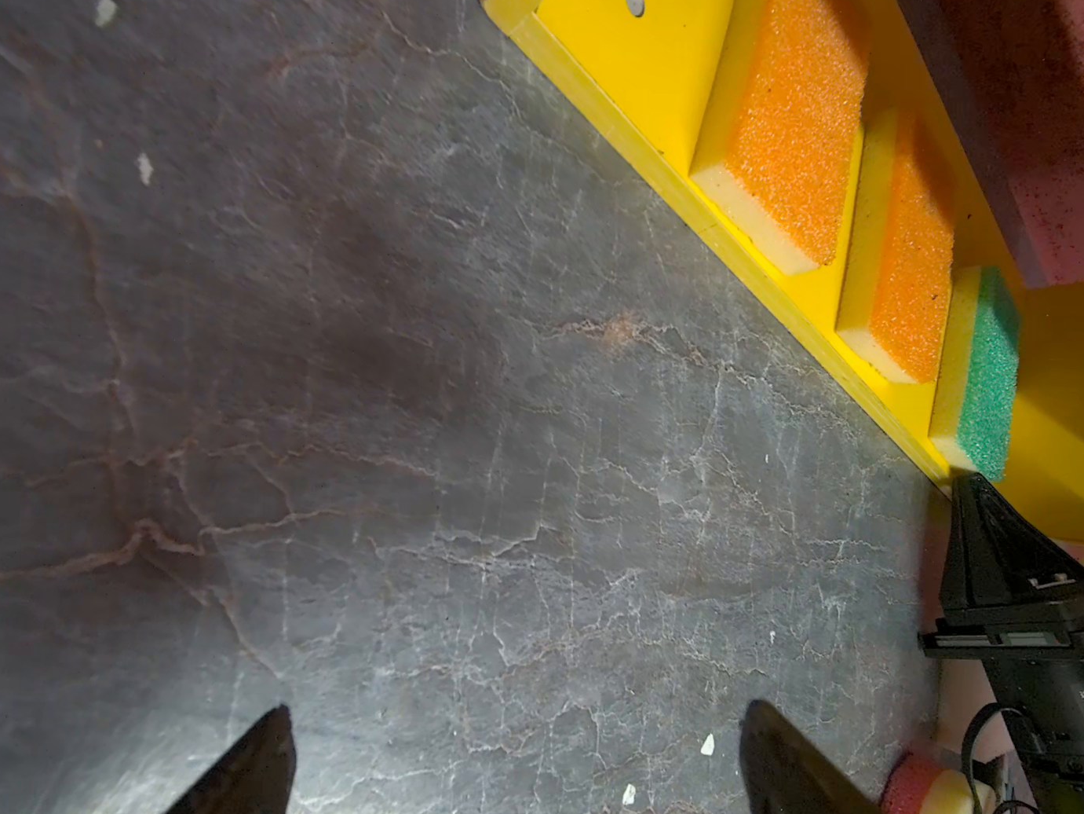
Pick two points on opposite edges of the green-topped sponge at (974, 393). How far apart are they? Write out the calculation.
Real size ≈ 12.1 cm
Opposite edges: (965, 469), (990, 267)
Apparent size = √((990 − 965)² + (469 − 267)²) = 204 px
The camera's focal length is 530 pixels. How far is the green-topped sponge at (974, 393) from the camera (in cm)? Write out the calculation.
Depth = focal length × real size ÷ apparent size = 530 × 12.1 ÷ 204 = 31.4 cm
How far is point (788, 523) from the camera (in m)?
0.26
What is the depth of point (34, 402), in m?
0.10
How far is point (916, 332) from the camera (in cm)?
26.8
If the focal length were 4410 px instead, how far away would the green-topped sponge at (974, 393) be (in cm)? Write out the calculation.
Depth = focal length × real size ÷ apparent size = 4410 × 12.1 ÷ 204 = 261.6 cm
